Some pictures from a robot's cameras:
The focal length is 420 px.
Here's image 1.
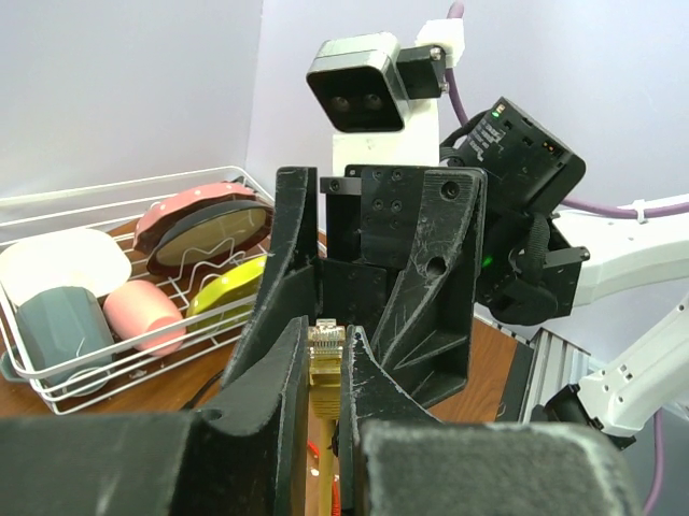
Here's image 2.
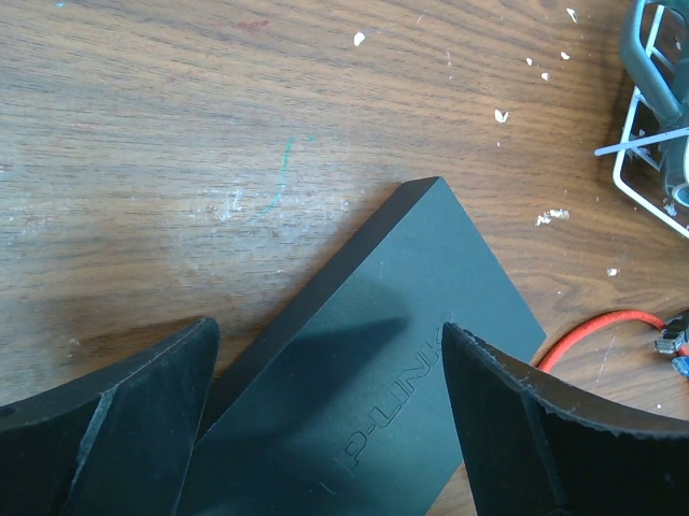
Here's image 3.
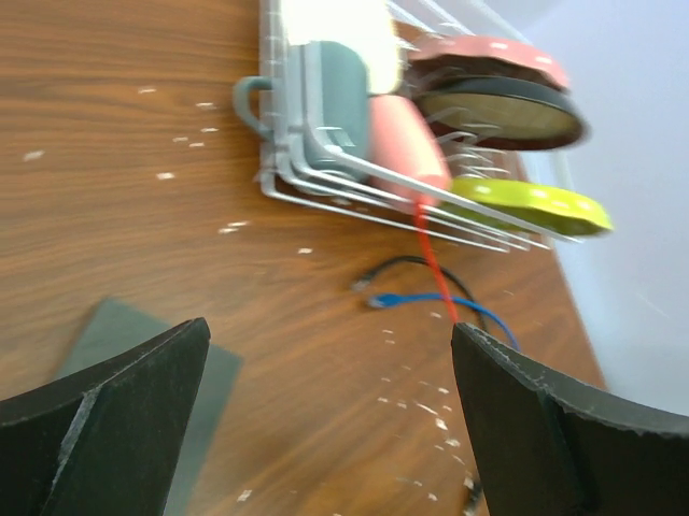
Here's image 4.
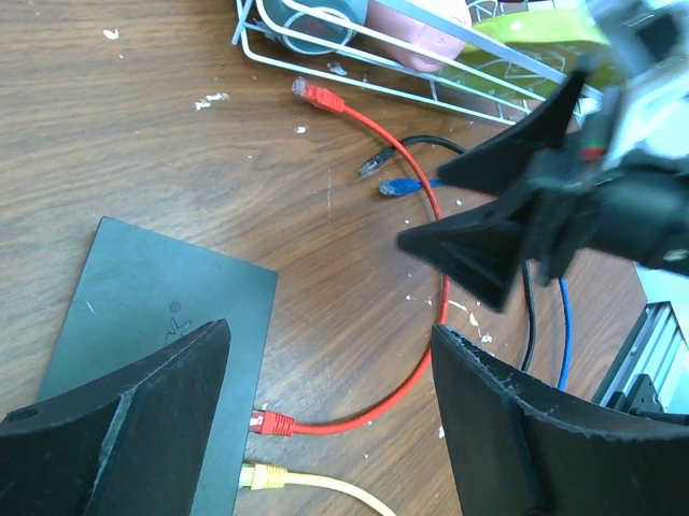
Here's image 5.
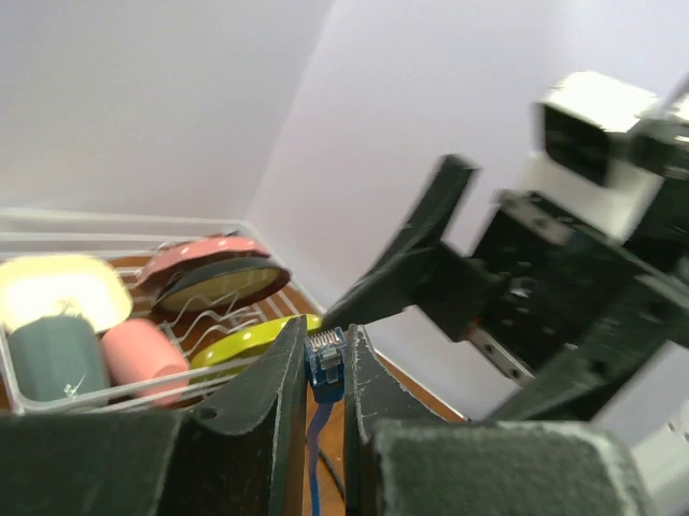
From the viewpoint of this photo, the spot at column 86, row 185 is 59.3 cm away.
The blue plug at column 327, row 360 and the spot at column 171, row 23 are 59.5 cm apart.
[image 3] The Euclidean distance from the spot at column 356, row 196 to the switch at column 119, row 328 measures 21.7 cm.
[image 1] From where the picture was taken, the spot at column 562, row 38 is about 58.5 cm away.
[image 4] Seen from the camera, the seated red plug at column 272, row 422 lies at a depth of 24.4 cm.
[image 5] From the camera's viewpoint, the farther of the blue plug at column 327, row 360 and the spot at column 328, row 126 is the spot at column 328, row 126.
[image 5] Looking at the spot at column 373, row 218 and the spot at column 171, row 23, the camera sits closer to the spot at column 171, row 23.
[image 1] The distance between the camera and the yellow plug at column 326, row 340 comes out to 13.3 cm.
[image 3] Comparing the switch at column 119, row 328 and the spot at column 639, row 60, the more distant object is the spot at column 639, row 60.
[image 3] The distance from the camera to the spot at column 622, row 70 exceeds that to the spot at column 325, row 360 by 29.9 cm.
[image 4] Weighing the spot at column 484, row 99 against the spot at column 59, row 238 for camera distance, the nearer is the spot at column 59, row 238.
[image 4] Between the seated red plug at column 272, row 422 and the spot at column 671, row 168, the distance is 24.9 cm.
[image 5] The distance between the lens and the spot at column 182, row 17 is 56.0 cm.
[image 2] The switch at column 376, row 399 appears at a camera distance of 15.8 cm.
